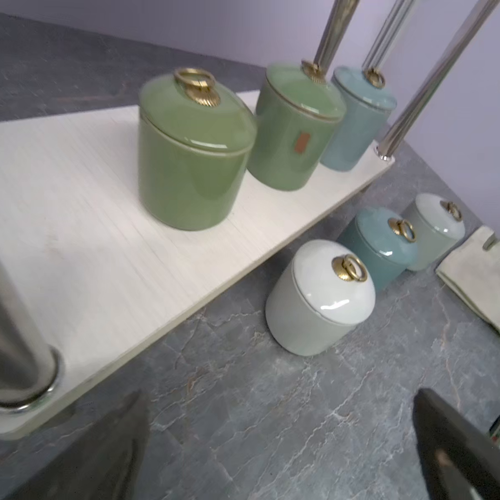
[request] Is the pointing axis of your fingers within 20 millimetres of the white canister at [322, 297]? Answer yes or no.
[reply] no
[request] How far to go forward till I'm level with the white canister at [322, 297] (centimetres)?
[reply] 10.4 centimetres
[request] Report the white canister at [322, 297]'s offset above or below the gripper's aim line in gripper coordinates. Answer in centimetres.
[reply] 3.5 centimetres down
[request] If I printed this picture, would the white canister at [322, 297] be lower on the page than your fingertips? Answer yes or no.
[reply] no
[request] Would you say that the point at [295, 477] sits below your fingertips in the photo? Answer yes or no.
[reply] yes
